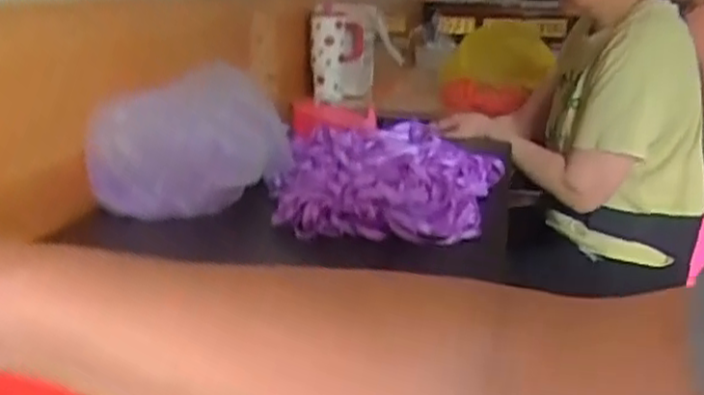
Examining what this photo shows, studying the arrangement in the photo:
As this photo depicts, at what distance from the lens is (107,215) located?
2.887 ft

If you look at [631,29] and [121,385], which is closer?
[121,385]

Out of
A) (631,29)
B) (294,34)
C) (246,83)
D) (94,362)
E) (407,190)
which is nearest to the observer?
(94,362)

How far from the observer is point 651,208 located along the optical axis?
124.9 cm

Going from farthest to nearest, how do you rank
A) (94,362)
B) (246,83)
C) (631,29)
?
(631,29) > (246,83) > (94,362)

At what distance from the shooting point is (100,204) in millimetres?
874

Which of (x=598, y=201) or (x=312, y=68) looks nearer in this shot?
(x=598, y=201)

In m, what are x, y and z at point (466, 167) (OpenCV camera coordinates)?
(0.148, -0.039, 0.956)

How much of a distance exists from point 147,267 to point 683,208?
117.2 cm

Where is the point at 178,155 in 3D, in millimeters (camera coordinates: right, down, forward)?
(-199, -48, 846)

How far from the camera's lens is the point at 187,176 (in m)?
0.858

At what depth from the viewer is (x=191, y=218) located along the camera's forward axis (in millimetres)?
880

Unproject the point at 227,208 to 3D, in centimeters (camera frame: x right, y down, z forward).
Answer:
(-15.1, 1.3, 89.1)

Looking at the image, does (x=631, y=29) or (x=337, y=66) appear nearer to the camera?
(x=631, y=29)

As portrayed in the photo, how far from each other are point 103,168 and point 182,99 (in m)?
0.117

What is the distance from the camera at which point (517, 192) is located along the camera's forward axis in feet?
4.314

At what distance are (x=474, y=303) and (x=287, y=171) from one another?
639 mm

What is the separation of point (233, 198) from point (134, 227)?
122 millimetres

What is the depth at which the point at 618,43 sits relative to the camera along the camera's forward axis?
1246 mm

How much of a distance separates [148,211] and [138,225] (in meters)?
0.024

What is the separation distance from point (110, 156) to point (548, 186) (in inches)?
31.82

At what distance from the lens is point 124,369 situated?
0.934 ft

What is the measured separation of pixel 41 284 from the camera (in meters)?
0.275
